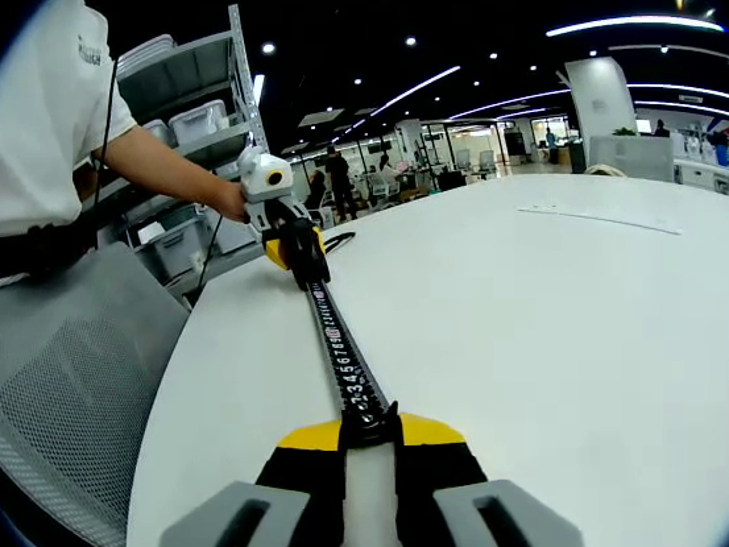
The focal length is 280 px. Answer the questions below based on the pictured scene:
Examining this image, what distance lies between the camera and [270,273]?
48.3 cm

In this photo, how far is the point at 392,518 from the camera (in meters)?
0.08

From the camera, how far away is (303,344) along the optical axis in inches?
8.72

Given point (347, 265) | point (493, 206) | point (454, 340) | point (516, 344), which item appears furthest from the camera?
point (493, 206)

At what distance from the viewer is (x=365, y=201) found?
5.23m

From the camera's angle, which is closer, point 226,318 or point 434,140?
point 226,318

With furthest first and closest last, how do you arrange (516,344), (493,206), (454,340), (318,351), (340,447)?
(493,206), (318,351), (454,340), (516,344), (340,447)

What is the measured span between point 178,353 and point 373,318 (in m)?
0.24

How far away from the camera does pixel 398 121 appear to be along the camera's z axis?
17.282 ft

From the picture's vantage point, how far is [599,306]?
146 millimetres

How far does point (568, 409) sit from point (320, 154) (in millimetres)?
5936

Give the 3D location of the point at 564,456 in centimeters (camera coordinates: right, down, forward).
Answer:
(8.1, 7.3, 7.2)

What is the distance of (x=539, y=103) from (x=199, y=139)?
6.45 meters

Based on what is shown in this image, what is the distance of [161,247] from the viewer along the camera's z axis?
1.14 metres

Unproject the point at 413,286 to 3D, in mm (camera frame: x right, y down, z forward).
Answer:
(47, 13, 269)

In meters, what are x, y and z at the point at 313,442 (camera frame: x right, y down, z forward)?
(-0.018, 0.057, 0.082)

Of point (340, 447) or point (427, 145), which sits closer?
point (340, 447)

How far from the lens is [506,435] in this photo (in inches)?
3.75

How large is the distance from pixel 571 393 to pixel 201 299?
0.56 meters

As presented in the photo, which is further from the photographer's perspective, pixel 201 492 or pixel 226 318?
pixel 226 318

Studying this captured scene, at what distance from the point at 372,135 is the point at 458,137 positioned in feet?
5.85

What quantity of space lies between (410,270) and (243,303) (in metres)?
0.24

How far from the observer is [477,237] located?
1.151 ft
